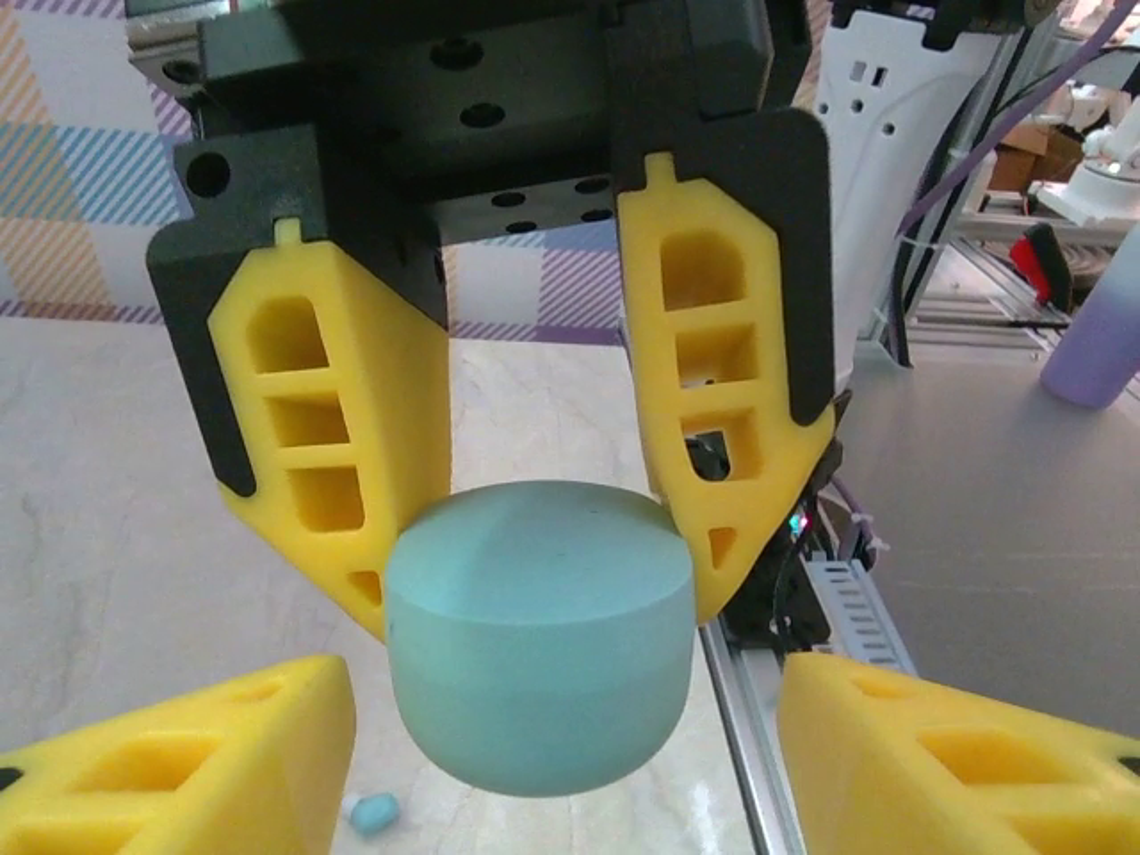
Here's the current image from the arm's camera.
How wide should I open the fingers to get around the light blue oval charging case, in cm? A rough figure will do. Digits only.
4
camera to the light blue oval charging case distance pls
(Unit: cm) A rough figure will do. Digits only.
8
